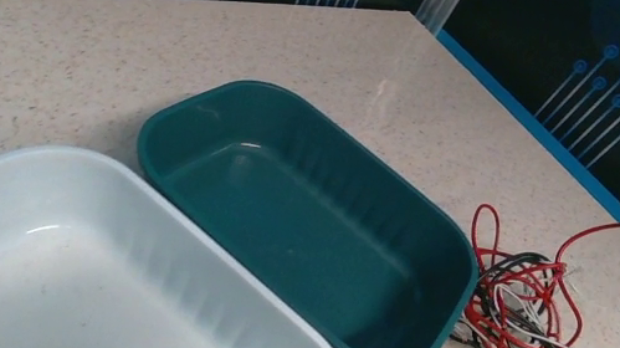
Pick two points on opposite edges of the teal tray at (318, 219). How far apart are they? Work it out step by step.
Actual size: about 24.3 cm
Opposite edges: (195, 96), (441, 342)
Size in pixels = sqrt((441 - 195)^2 + (342 - 96)^2) = 348 px
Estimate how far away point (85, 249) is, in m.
0.316
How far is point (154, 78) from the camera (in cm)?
45.6
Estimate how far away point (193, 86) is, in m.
0.471
